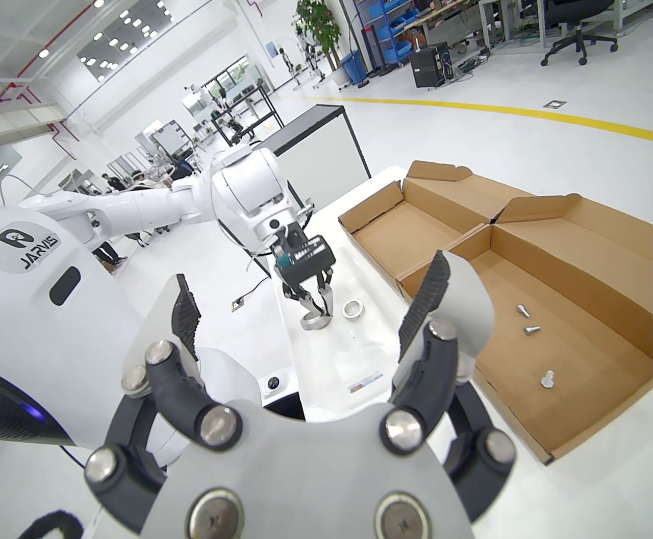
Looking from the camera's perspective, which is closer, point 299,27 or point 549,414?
point 549,414

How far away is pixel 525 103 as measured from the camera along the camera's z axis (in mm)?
1967

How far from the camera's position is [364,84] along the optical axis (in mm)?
4509

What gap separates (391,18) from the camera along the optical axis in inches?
137.30

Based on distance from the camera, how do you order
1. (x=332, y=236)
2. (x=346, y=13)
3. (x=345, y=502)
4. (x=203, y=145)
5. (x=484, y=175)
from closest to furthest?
1. (x=345, y=502)
2. (x=332, y=236)
3. (x=484, y=175)
4. (x=346, y=13)
5. (x=203, y=145)

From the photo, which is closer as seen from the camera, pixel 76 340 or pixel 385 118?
pixel 76 340

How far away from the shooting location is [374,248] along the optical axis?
666 mm

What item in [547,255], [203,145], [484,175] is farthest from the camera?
[203,145]

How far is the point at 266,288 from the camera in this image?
2085 mm

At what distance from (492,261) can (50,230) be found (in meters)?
0.745

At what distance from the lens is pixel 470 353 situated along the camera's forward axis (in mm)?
78

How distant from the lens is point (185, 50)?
422.4 centimetres

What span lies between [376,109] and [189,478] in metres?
4.471

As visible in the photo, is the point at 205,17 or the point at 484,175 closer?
the point at 484,175

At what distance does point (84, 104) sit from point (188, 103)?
1.997m

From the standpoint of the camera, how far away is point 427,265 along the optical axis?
1.562 feet

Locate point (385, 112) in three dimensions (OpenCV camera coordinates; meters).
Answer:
(1.034, -2.169, 3.424)

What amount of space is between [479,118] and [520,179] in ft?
3.613

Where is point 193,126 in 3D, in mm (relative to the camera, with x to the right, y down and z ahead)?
(-2439, -2780, 4885)

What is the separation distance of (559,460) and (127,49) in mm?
6734

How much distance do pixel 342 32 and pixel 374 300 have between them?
4.952m

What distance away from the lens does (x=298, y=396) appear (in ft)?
1.698

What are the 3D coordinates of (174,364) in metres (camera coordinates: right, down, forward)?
(-0.043, 0.032, 0.076)
